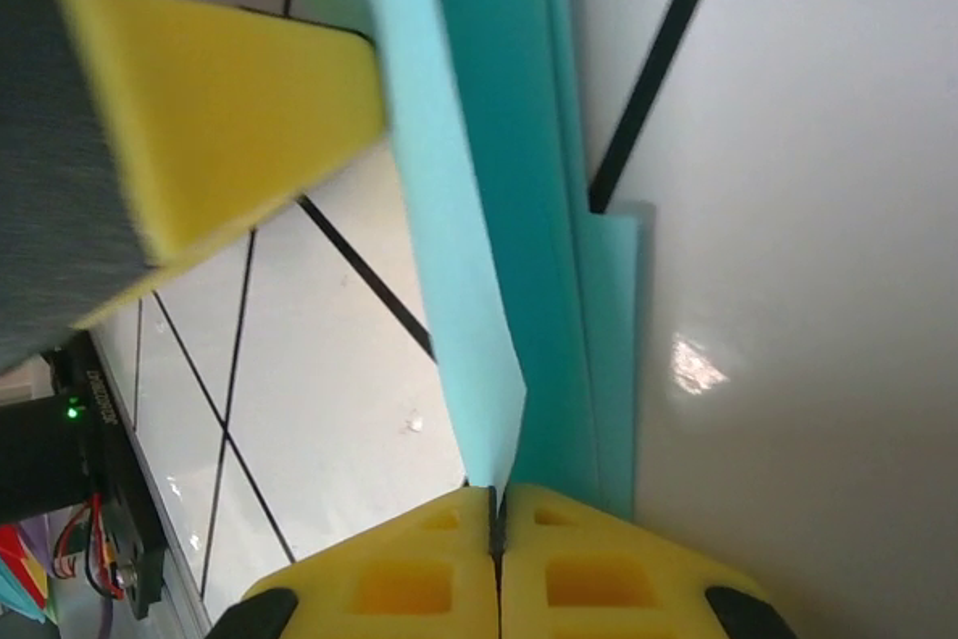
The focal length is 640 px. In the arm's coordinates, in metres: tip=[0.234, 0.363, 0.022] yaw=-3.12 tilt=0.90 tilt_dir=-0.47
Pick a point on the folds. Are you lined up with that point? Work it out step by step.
Folds: pixel (510, 215)
Where the gripper would land if lowered vertically: (549, 500)
Offset right in the picture ≈ 0.006 m, ignoring height (the point only appears left of the landing spot because of the viewpoint)
Offset up in the picture ≈ 0.045 m
Picture right, in the arm's axes = (cos(yaw), sin(yaw)) = (cos(-3.12), sin(-3.12)) = (-1.000, -0.022)
Picture up, in the arm's axes = (-sin(yaw), cos(yaw)) = (0.022, -1.000)
Move = offset right × picture right + offset up × picture up = 0.006 × (-1.000, -0.022) + 0.045 × (0.022, -1.000) = (-0.005, -0.045) m
New position = tip + move = (0.234, 0.363) + (-0.005, -0.045) = (0.229, 0.318) m
Distance to move = √((-0.005)² + (-0.045)²) = 0.045 m
Lined up (within 0.02 m)? 0.045 ≥ 0.02, so no
